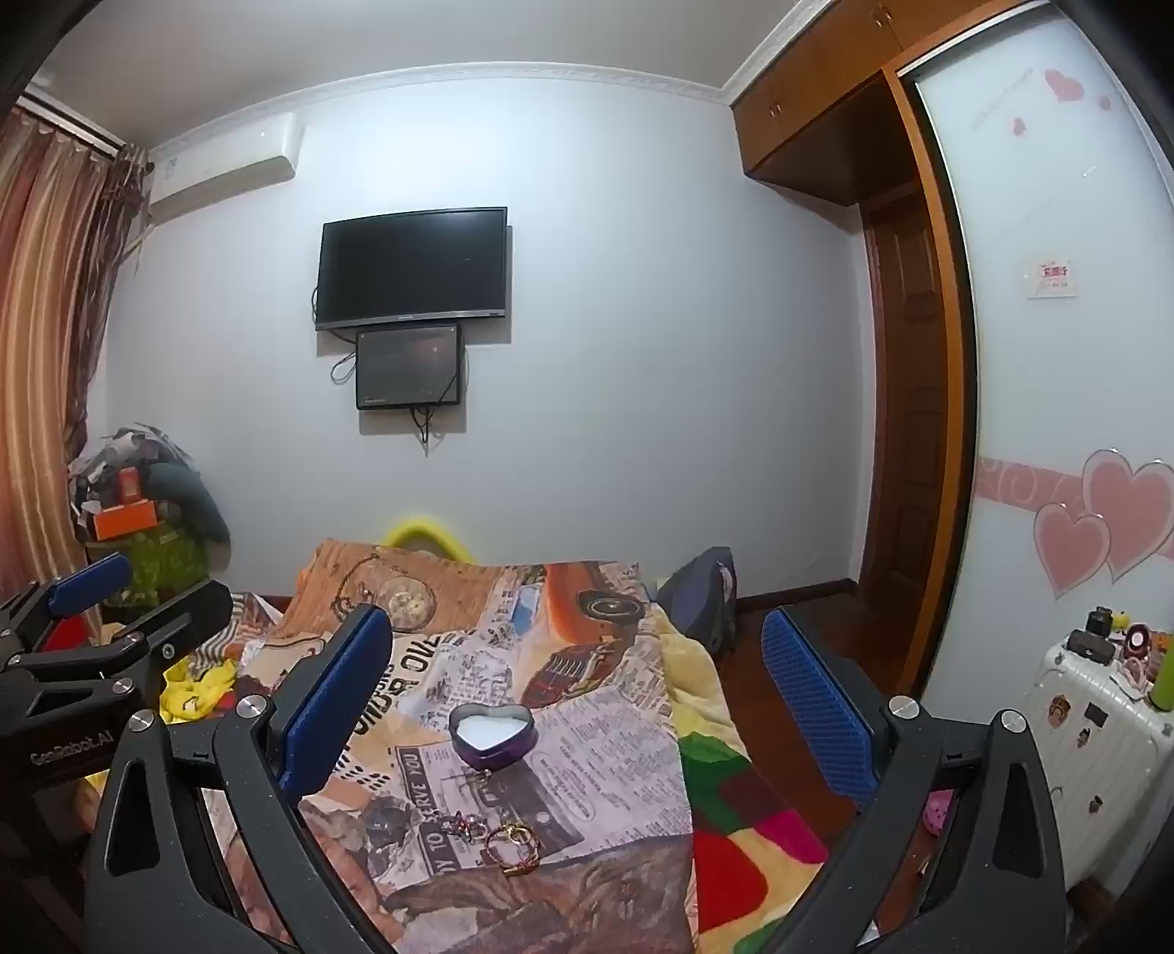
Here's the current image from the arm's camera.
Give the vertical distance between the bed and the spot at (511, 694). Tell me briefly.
Its height is 0 cm.
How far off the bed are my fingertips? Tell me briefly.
The drop is 29 cm.
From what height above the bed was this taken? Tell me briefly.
The camera is at 34 cm.
